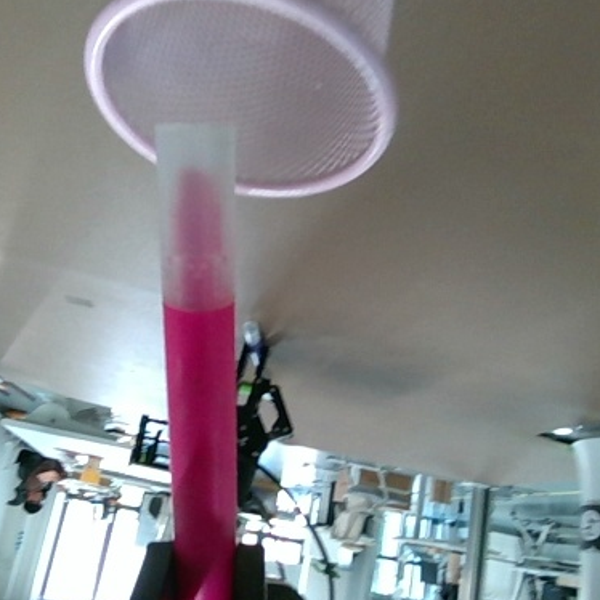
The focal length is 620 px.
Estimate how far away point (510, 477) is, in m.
1.25
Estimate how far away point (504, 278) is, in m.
0.45
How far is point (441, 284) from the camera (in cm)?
47.6
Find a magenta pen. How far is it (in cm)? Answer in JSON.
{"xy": [201, 450], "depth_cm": 13.2}
